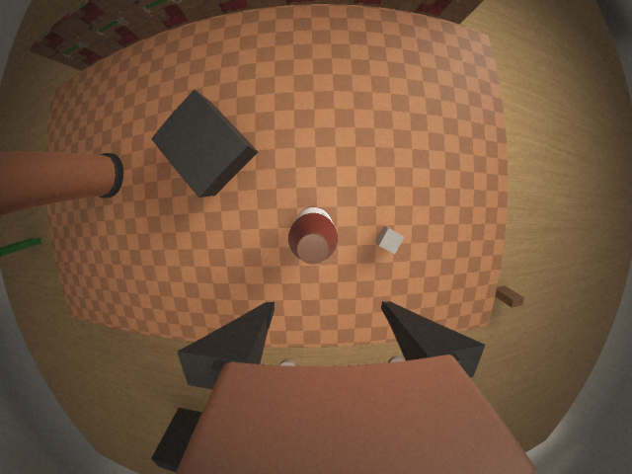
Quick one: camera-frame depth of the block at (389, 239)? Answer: The depth is 37.1 cm.
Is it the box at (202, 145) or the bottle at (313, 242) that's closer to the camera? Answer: the bottle
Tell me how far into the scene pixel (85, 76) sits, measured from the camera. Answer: Depth: 31.6 cm.
